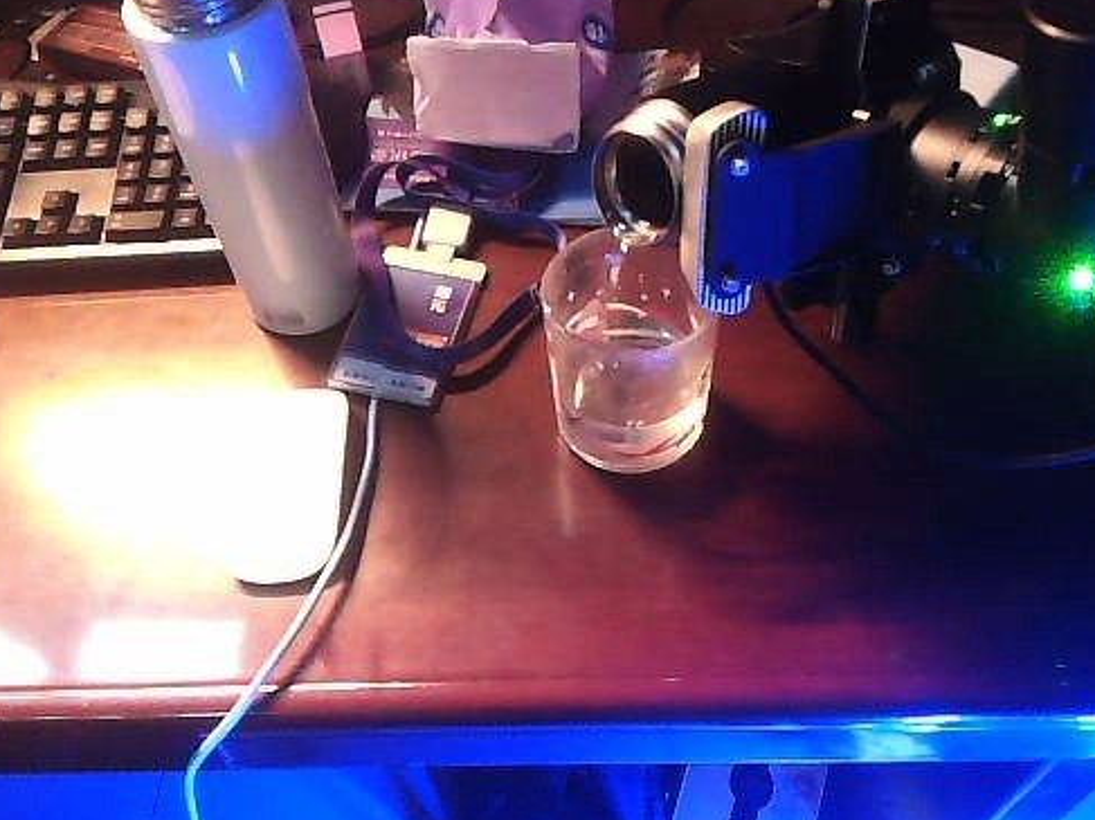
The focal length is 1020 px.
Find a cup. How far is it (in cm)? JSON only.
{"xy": [610, 302], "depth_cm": 48.8}
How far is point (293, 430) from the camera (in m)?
0.512
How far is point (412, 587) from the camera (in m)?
0.468
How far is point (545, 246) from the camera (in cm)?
59.1
